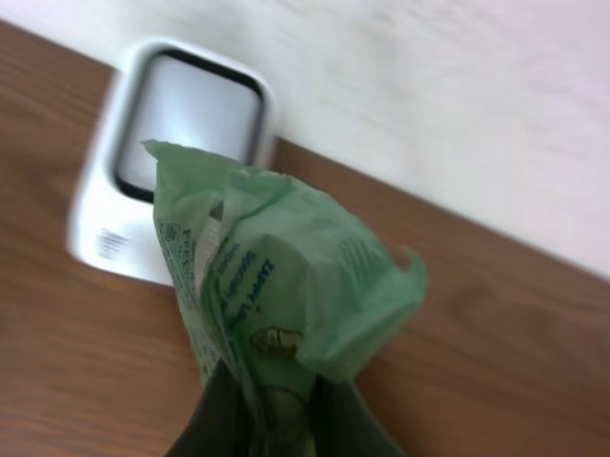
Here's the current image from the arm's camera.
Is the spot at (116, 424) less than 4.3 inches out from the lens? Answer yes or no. No.
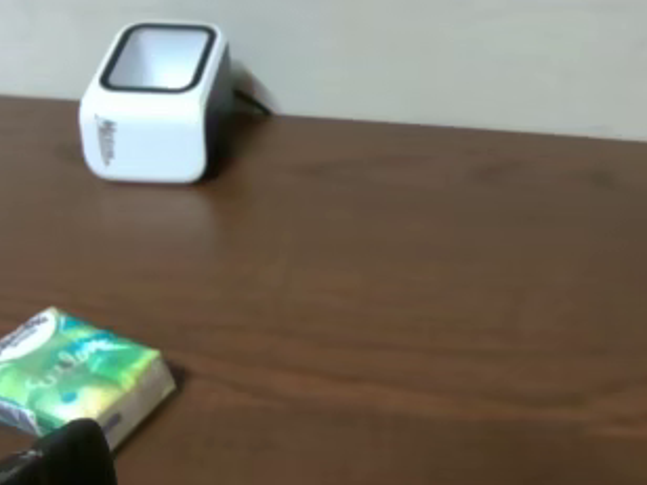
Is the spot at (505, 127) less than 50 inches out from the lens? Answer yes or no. Yes.
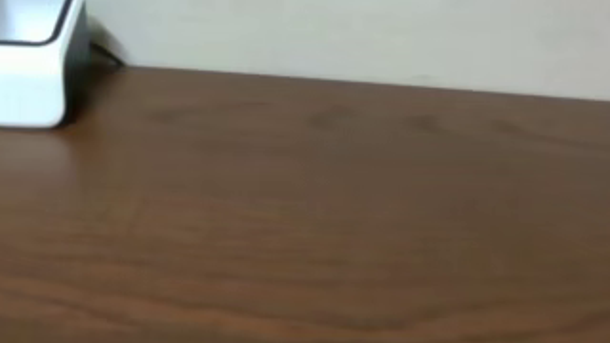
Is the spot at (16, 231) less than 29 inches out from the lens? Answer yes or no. Yes.
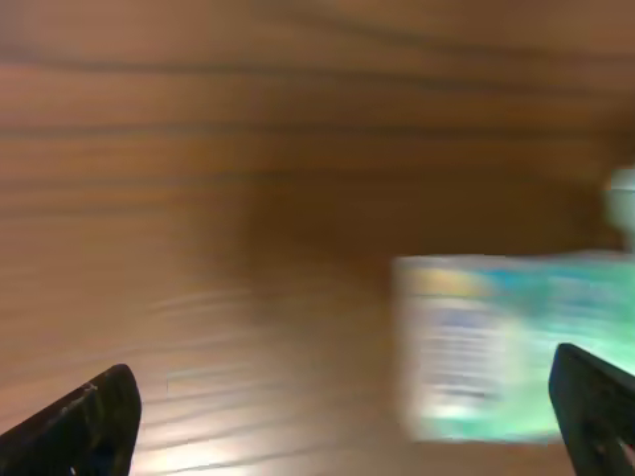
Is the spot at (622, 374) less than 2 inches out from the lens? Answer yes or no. No.
